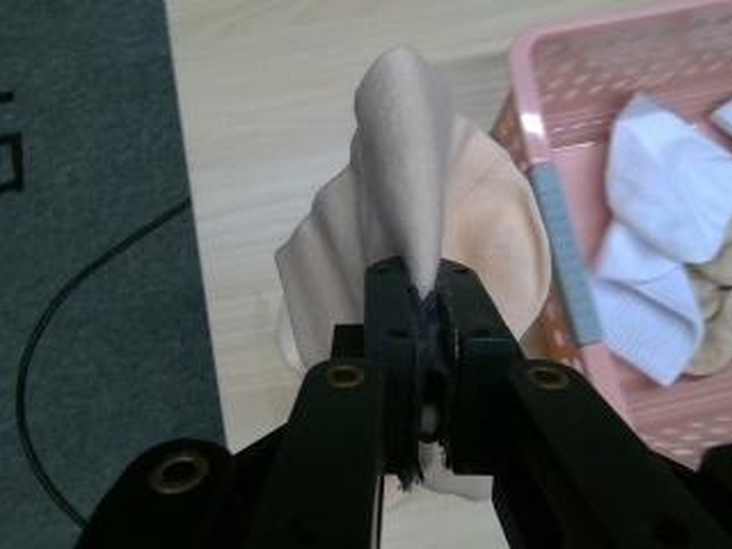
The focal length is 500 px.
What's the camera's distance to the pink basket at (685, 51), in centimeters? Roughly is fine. 27
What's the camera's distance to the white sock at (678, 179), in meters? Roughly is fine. 0.28
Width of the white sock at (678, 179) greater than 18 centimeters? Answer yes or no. No.
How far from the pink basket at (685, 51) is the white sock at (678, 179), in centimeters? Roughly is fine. 7
